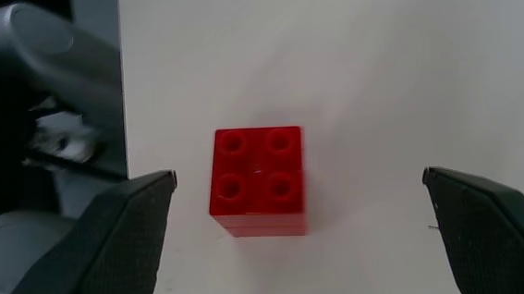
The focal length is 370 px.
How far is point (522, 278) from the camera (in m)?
0.064
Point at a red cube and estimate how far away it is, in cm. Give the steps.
Position in the image: (259, 180)
Edges: (211, 183), (304, 180)
Size in pixels = √((304 - 211)² + (183 - 180)²) = 93 px
Physical size ≈ 3.1 cm
Depth = focal length × physical size / size in pixels = 370 × 3.1 / 93 = 12.3 cm
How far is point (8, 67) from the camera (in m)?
0.370
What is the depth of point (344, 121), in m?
0.170
